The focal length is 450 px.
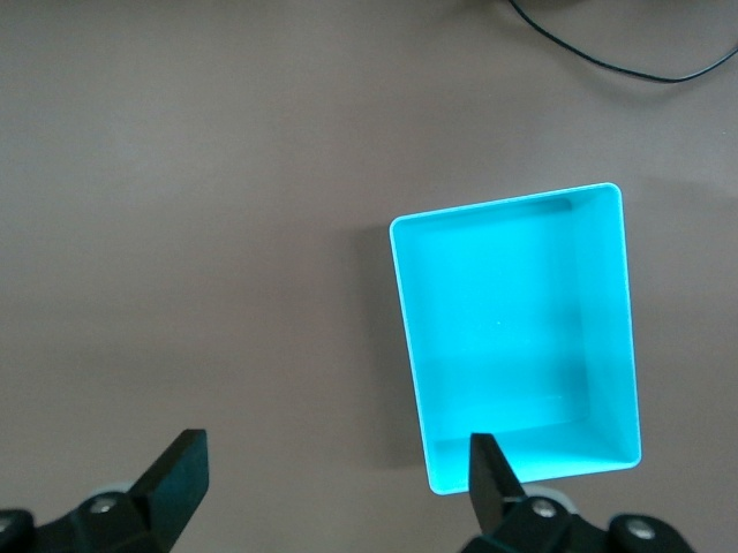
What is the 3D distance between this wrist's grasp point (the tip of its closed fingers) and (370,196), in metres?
0.431

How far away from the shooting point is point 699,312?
58.0 cm

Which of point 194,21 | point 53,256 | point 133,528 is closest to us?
point 133,528

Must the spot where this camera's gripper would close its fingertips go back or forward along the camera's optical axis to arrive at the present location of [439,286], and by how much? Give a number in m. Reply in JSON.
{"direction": "forward", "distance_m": 0.414}

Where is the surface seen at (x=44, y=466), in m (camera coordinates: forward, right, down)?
(0.620, -0.459, 0.264)

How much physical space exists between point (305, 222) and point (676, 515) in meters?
0.656

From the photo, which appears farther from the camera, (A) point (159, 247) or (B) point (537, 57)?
(A) point (159, 247)

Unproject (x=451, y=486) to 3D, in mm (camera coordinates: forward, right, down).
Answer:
(516, 93, 242)

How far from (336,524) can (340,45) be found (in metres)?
0.640

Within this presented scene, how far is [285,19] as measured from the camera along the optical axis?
21.01 inches

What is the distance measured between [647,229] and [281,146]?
1.559 feet

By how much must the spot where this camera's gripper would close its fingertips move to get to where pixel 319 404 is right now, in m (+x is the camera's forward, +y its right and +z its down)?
(0.440, -0.059, 0.112)

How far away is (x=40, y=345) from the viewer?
59.5 cm

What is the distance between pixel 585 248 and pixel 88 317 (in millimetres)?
651

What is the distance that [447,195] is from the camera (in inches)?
22.12

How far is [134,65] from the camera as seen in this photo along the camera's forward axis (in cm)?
54.3

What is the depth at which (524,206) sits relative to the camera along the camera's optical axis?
56.3cm

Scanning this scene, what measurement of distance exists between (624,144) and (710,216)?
0.480 ft

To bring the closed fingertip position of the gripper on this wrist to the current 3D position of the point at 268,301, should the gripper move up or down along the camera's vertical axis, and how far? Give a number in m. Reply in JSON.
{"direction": "up", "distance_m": 0.030}

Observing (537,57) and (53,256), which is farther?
(53,256)

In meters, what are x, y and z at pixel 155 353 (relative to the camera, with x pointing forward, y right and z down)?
(0.595, -0.290, 0.100)

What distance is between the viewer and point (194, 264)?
578 millimetres

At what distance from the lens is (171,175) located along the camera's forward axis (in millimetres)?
561

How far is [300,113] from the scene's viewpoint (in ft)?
1.802

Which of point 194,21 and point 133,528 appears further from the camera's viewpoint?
point 194,21

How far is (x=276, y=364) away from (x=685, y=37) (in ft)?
2.133

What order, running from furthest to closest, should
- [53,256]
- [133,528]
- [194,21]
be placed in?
[53,256] > [194,21] > [133,528]
